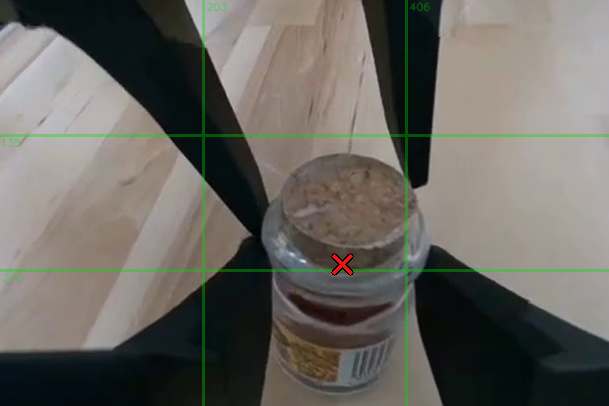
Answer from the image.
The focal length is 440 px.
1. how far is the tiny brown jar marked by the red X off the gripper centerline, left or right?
Left by 3 mm
